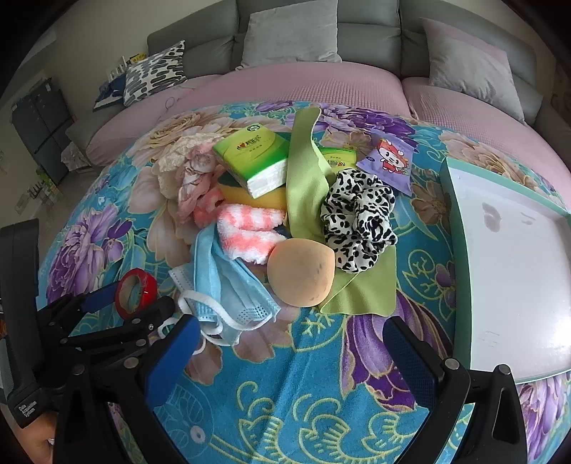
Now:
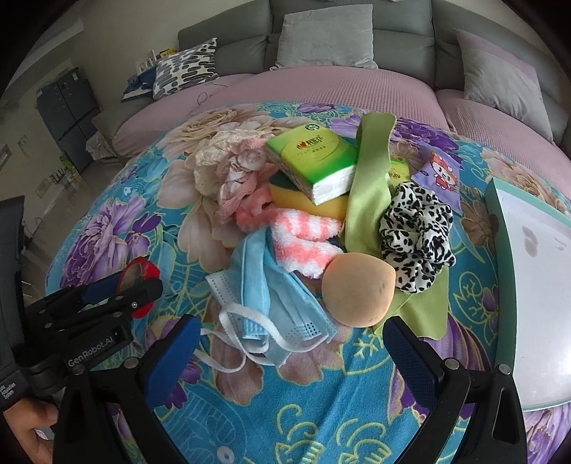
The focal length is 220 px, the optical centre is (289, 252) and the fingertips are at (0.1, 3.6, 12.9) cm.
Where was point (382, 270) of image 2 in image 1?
[318, 252]
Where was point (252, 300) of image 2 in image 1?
[202, 286]
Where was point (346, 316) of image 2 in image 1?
[289, 297]
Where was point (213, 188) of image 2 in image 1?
[175, 191]
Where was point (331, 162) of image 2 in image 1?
[264, 159]
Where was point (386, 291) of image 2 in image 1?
[324, 271]
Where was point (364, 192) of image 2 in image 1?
[300, 182]
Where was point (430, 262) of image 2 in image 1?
[370, 242]
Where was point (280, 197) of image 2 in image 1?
[229, 195]
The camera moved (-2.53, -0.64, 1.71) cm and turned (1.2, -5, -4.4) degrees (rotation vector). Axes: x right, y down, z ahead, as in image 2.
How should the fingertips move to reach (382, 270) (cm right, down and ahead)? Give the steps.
In image 1: (318, 252)
Lens distortion: too large to triangulate
Depth by eye ≈ 12.9 cm
Right of the camera ≈ 5.8 cm
Down from the camera ≈ 1.1 cm
From the fingertips = (right, down, depth) − fingertips = (5.8, 1.1, 12.9) − (0.1, 3.6, 12.9) = (5.7, -2.5, 0.0) cm
Between the fingers? no
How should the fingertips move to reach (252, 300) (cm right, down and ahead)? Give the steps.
In image 1: (202, 286)
Lens distortion: too large to triangulate
Depth by eye ≈ 12.2 cm
Right of the camera = (x − centre x) × depth / focal length = (252 − 289) × 12.2 / 220 = -2.1 cm
Down from the camera = (y − centre y) × depth / focal length = (300 − 252) × 12.2 / 220 = 2.7 cm
From the fingertips = (right, down, depth) − fingertips = (-2.1, 2.7, 12.2) − (0.1, 3.6, 12.9) = (-2.2, -0.9, -0.7) cm
Between the fingers? maybe
